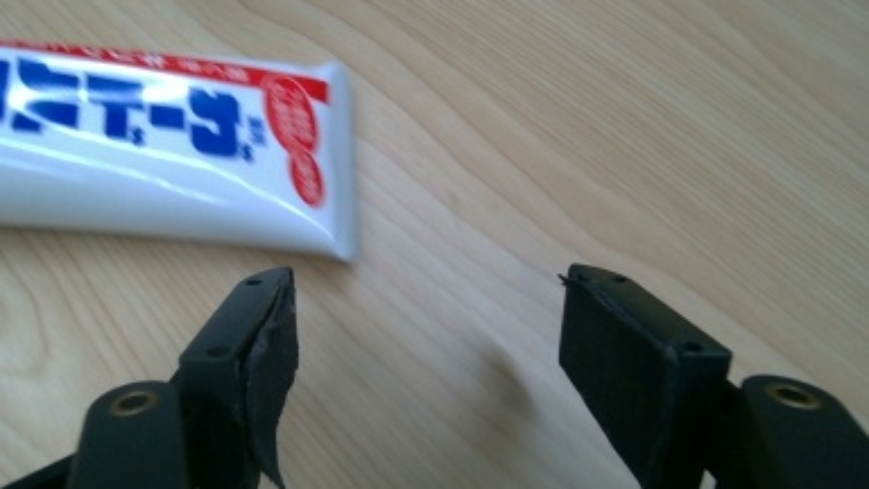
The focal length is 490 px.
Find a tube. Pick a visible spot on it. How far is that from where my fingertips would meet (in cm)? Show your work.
Where the fingertips would meet: at (429, 302), depth ≈ 11.2 cm
Tube: at (125, 141), depth ≈ 10.8 cm
Ahead = object depth − fingertip depth = 10.8 − 11.2 = -0.4 cm
Right of the fingertips ≈ -6.8 cm
Down from the fingertips ≈ -3.6 cm
Distance = √(ahead² + right² + down²) = √((-0.4)² + (-6.8)² + (-3.6)²) = 7.7 cm
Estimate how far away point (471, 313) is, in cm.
12.7
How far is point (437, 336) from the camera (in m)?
0.124
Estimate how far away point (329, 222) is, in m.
0.119
